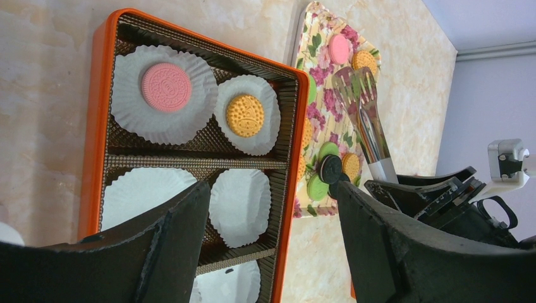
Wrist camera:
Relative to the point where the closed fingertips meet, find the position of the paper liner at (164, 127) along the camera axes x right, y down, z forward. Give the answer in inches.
[-4.0, -1.6, 4.2]
